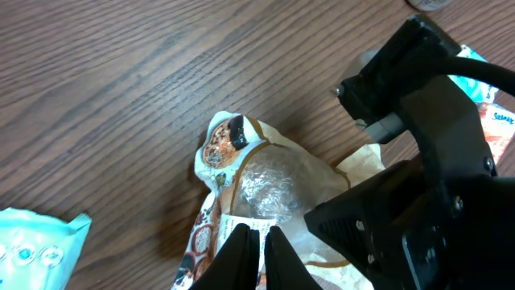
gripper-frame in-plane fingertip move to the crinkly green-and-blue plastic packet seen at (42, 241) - 14.1cm left, 5.9cm down
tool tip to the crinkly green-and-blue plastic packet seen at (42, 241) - 16.1cm
